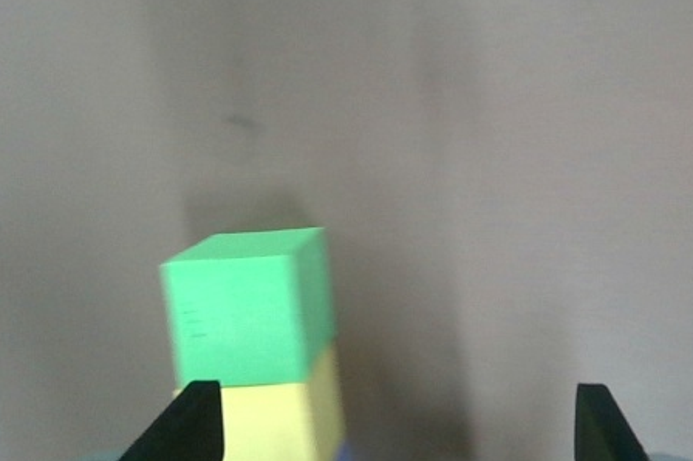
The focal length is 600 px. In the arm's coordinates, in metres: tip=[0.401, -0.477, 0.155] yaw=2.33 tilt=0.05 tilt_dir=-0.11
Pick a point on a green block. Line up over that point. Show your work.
Green block: pixel (245, 303)
Where the gripper would land: (429, 268)
Offset right in the image ≈ -0.082 m
Offset up in the image ≈ -0.001 m
Image right, in the arm's axes = (cos(yaw), sin(yaw)) = (cos(2.33), sin(2.33)) = (-0.688, 0.725)
Image up, in the arm's axes = (-sin(yaw), cos(yaw)) = (-0.725, -0.688)
Move = offset right × image right + offset up × image up = -0.082 × (-0.688, 0.725) + (-0.001) × (-0.725, -0.688) = (0.057, -0.059) m
Target = tip + move = (0.401, -0.477) + (0.057, -0.059) = (0.458, -0.536) m
Length of the move = √(0.057² + (-0.059)²) = 0.082 m
Lined up already (within 0.02 m)? 0.082 ≥ 0.02, so no
